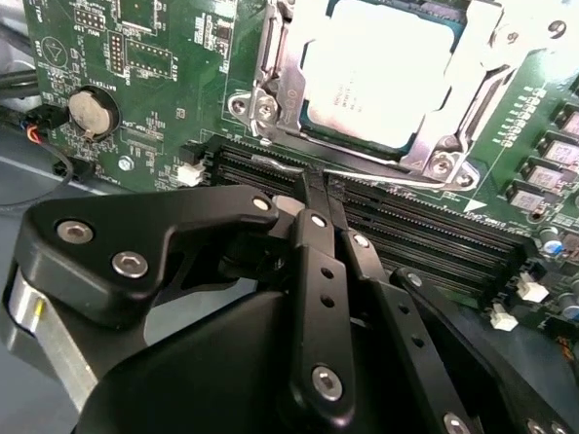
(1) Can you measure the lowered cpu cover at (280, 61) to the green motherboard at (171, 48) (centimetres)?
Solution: 5
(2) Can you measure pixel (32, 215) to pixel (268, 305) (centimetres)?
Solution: 5
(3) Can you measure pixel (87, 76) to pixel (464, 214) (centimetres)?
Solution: 17
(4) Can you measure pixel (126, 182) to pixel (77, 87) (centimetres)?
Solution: 5
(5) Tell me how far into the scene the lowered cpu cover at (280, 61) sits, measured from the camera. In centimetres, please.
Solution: 14
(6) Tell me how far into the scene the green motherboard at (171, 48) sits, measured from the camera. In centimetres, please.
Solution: 15
